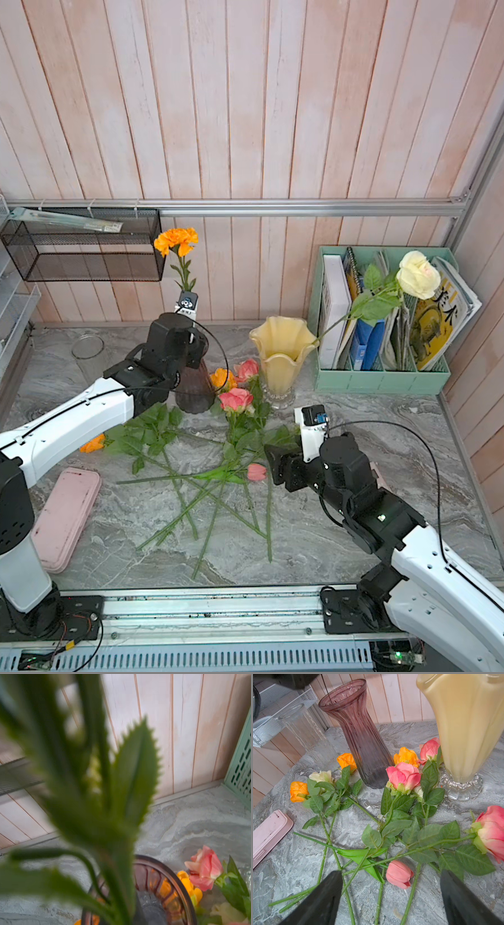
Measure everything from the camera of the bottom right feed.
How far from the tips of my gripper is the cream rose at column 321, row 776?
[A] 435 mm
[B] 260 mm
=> [A] 435 mm
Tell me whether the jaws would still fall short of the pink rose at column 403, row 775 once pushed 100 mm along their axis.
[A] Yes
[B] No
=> [A] Yes
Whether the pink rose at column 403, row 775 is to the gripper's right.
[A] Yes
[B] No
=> [A] Yes
